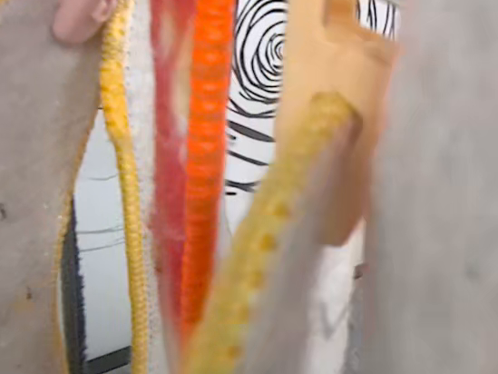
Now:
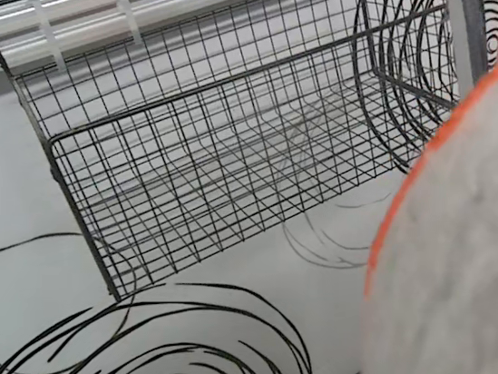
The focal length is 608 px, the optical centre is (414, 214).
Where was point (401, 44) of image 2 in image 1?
hidden
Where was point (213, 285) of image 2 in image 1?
out of view
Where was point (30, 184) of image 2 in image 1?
out of view
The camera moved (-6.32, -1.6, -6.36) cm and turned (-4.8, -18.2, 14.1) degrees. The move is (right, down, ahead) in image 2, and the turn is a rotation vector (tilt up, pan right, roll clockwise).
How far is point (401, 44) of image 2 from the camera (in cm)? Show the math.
Same point in image 1: hidden, so can't triangulate
Estimated depth ~ 58.6 cm
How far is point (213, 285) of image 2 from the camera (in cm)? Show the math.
Same point in image 1: out of view, so can't triangulate
Estimated depth ~ 56.3 cm
